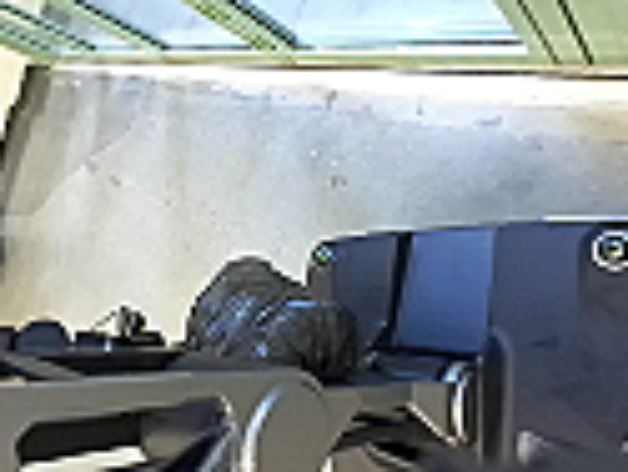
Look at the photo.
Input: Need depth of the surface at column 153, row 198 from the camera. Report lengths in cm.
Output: 198.4
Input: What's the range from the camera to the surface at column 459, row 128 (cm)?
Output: 106.5
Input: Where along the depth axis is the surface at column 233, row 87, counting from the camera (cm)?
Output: 172.0
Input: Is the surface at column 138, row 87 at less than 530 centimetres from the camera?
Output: yes
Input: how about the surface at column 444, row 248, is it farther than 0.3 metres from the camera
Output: yes
